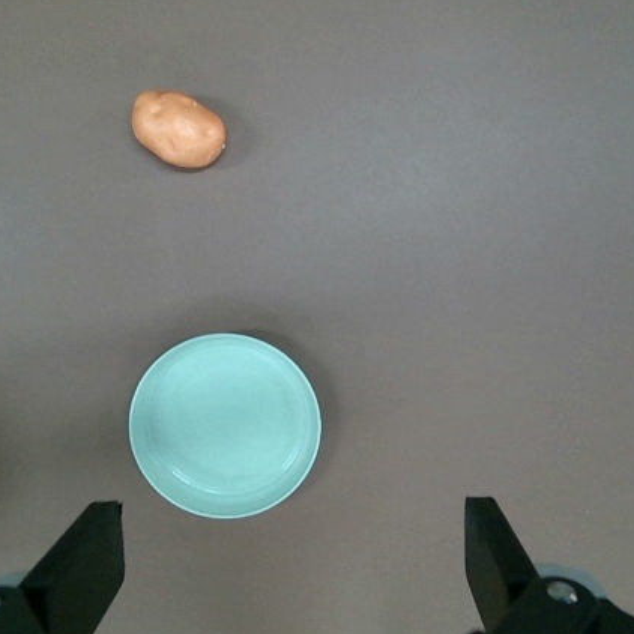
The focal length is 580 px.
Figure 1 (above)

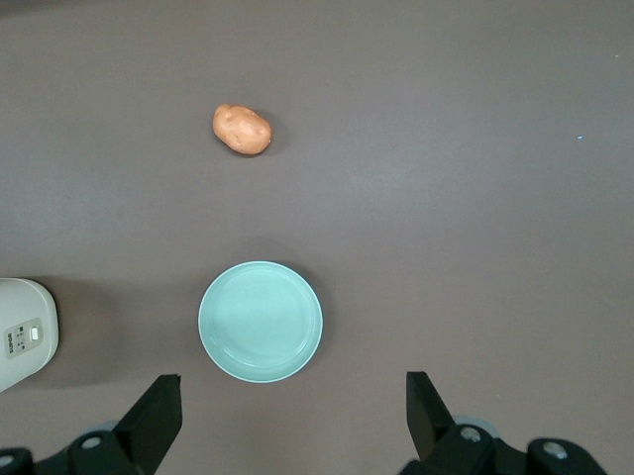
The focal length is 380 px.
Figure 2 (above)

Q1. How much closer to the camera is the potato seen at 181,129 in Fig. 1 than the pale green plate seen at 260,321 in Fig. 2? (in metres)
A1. 0.085 meters

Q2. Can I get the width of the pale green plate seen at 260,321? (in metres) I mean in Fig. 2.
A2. Around 0.199 meters

